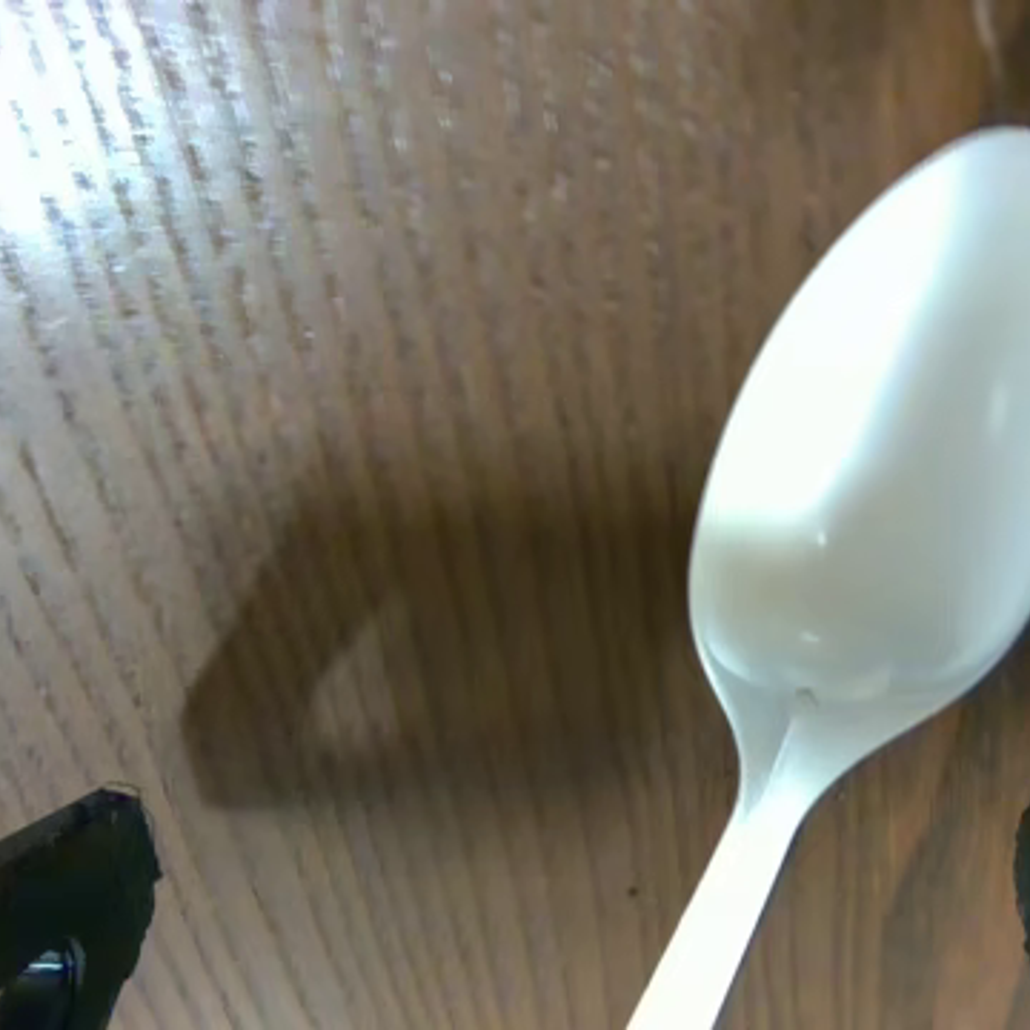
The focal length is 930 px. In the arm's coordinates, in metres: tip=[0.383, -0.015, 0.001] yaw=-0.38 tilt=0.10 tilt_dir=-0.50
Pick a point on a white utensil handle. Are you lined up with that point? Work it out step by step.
White utensil handle: pixel (696, 985)
Spot straight below the gripper: (554, 766)
Gap right in the picture ~ 0.019 m
Gap up in the picture ~ -0.038 m
Picture right, in the arm's axes = (cos(yaw), sin(yaw)) = (cos(-0.38), sin(-0.38)) = (0.929, -0.371)
Picture up, in the arm's axes = (-sin(yaw), cos(yaw)) = (0.371, 0.929)
Move = gap right * picture right + gap up * picture up = 0.019 * (0.929, -0.371) + (-0.038) * (0.371, 0.929) = (0.004, -0.042) m
New position = tip + move = (0.383, -0.015) + (0.004, -0.042) = (0.387, -0.057) m
Length of the move = sqrt(0.004**2 + (-0.042)**2) = 0.042 m
Lined up (within 0.02 m)? 0.042 >= 0.02, so no
